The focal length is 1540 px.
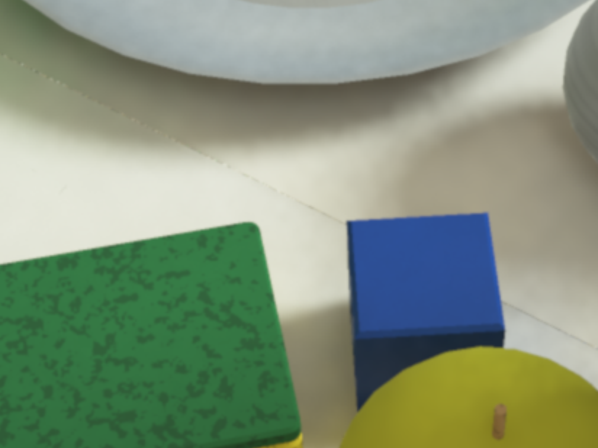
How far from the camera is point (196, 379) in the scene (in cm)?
36.8

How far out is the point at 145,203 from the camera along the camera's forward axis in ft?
1.49

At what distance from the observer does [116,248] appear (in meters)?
0.39

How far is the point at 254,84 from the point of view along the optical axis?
48.1 cm

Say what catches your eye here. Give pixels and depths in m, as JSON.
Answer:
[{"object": "block", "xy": [420, 293], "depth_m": 0.384}]
